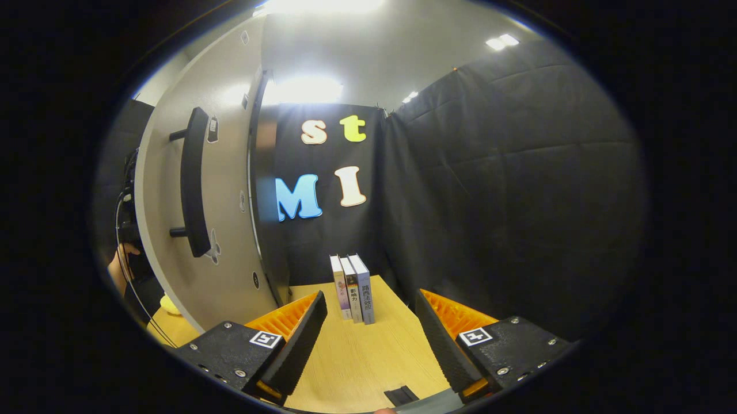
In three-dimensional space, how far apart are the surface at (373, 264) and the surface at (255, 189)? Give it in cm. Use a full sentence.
The distance of the surface at (373, 264) from the surface at (255, 189) is about 95.4 centimeters.
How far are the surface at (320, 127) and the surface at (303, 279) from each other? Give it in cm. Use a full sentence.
The real-world distance between the surface at (320, 127) and the surface at (303, 279) is approximately 118.2 centimeters.
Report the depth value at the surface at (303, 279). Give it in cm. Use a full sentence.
Looking through the camera, the surface at (303, 279) is about 99.9 centimeters away.
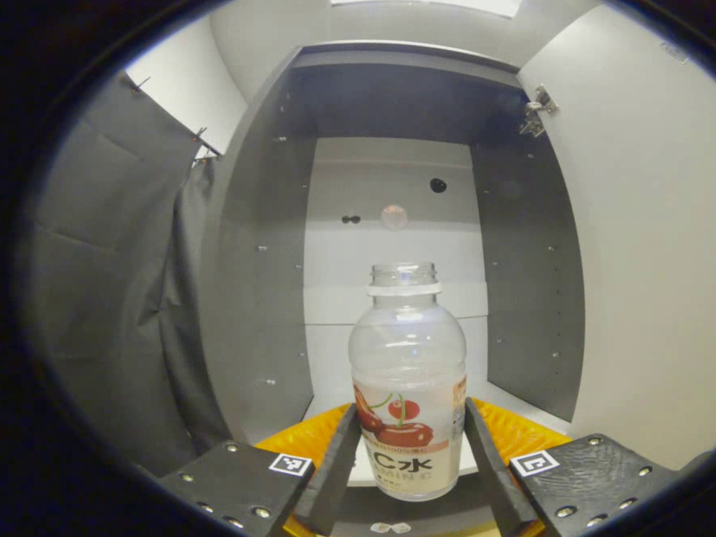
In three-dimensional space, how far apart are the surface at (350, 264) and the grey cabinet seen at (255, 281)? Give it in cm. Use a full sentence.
The distance of the surface at (350, 264) from the grey cabinet seen at (255, 281) is about 26.1 centimeters.
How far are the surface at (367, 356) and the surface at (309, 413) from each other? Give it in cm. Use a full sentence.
The real-world distance between the surface at (367, 356) and the surface at (309, 413) is approximately 36.8 centimeters.
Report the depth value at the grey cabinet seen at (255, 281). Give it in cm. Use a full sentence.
Looking through the camera, the grey cabinet seen at (255, 281) is about 26.0 centimeters away.
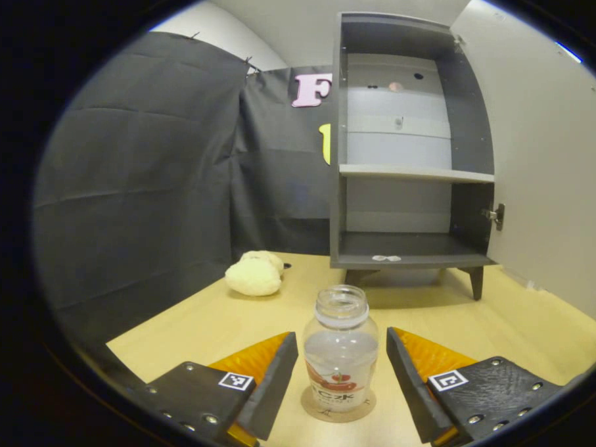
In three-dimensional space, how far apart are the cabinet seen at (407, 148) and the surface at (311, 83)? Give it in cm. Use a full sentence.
The distance of the cabinet seen at (407, 148) from the surface at (311, 83) is about 100.8 centimeters.
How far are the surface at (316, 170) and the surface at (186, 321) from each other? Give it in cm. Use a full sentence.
The real-world distance between the surface at (316, 170) and the surface at (186, 321) is approximately 91.7 centimeters.
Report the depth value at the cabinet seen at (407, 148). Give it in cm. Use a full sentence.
Looking through the camera, the cabinet seen at (407, 148) is about 59.2 centimeters away.
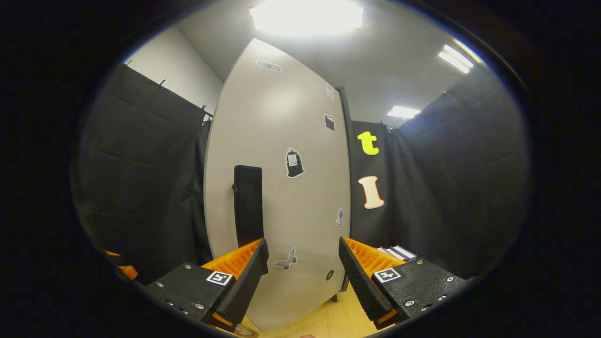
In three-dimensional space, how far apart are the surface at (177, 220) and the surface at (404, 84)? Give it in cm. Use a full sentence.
The distance of the surface at (177, 220) from the surface at (404, 84) is about 357.6 centimeters.
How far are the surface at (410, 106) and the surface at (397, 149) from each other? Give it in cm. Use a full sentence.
The real-world distance between the surface at (410, 106) and the surface at (397, 149) is approximately 245.3 centimeters.
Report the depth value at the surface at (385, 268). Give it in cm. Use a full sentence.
Looking through the camera, the surface at (385, 268) is about 6.8 centimeters away.
